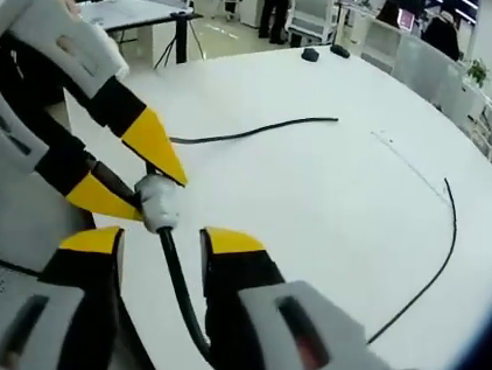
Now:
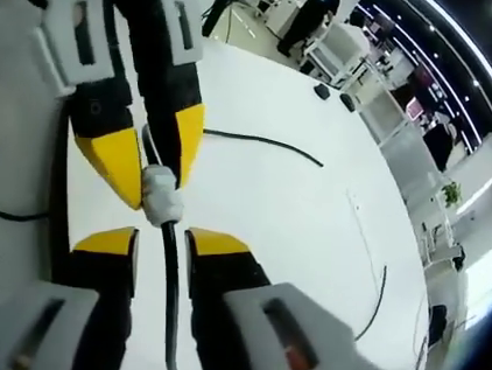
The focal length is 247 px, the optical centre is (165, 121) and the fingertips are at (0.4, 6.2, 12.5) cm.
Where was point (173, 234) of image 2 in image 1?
[171, 241]
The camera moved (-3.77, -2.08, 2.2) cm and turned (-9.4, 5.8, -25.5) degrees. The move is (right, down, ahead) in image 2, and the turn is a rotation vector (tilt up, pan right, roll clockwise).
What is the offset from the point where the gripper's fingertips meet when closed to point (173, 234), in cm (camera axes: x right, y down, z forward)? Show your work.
In image 1: (171, 241)
Lens distortion: large, but it has little effect on this depth
Without the rotation = (171, 241) rotated by (9.4, -5.8, 25.5) degrees = (106, 183)
Parallax in x = 106 - 173 = -67 px
Pixels from centre = 106 - 165 = -59 px
Depth = (focal length × move right - pixels from centre × move ahead) / parallax = (247 × (-3.77) - (-59) × 2.2) / (-67) = (-931.19 - (-129.8)) / (-67) = -801.39 / (-67) = 12.0 cm
Right of the camera ≈ 0.4 cm
Down from the camera ≈ 5.9 cm
Offset = (right, down, depth) - fingertips = (0.4, 5.9, 12.0) - (0.4, 6.2, 12.5) = (0.0, -0.3, -0.5) cm
Between the fingers? yes
